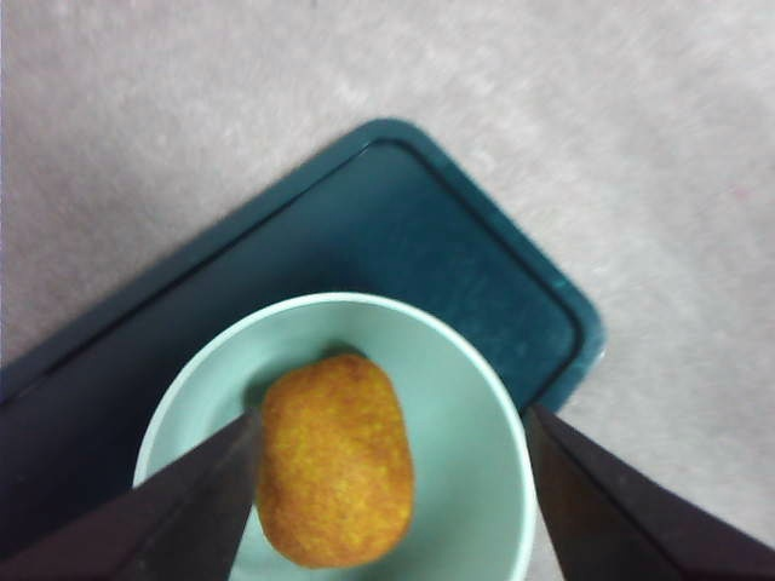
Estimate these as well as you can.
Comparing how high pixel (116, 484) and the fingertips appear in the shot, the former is lower.
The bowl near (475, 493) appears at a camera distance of 196 mm.
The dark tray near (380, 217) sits 156 mm from the gripper's fingertips.
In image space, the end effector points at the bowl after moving down.
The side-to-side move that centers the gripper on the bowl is 27 mm right.
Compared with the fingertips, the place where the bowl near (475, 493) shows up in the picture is lower.
